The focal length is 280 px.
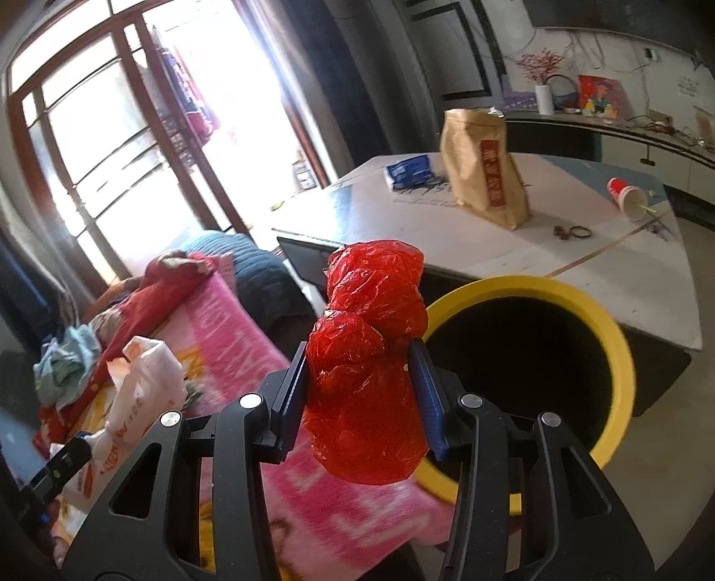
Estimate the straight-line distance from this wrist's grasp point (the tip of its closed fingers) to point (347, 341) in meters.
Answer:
0.03

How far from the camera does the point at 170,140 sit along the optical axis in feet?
3.80

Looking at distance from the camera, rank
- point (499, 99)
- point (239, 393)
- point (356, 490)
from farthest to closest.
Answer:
point (499, 99)
point (239, 393)
point (356, 490)

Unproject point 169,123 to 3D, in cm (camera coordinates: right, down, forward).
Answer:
(-111.1, -95.3, 113.6)

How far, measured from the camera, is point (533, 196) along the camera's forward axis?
576 millimetres

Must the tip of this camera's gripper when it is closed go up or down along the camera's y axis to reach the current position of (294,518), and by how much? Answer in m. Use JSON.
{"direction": "down", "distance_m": 0.139}

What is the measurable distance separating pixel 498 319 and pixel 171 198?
1.75m

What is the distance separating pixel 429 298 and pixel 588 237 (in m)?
0.38

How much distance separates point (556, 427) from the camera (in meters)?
0.06

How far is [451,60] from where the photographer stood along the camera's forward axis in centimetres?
147.8

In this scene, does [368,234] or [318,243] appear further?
[318,243]

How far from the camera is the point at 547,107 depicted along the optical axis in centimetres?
111.3

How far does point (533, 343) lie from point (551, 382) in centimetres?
8.5

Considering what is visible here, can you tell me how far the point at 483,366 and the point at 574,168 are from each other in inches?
28.72

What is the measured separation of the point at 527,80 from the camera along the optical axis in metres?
1.18

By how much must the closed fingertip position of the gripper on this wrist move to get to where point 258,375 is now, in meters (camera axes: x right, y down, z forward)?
(-0.109, 0.063, 0.148)

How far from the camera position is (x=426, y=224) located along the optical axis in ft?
2.14

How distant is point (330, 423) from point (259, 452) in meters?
0.04

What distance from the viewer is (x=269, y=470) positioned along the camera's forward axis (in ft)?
0.61

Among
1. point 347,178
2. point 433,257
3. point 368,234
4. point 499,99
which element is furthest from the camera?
point 499,99

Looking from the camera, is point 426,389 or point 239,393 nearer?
point 426,389

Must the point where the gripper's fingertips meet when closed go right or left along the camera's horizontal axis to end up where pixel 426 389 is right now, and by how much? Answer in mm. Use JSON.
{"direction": "right", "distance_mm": 21}

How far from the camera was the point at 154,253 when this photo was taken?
4.407 ft

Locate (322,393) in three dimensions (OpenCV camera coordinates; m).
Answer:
(-0.013, 0.042, 0.100)

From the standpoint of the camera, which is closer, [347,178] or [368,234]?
[368,234]

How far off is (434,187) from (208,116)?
197.1 centimetres

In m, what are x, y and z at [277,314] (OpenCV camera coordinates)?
(-0.209, 0.079, 0.699)
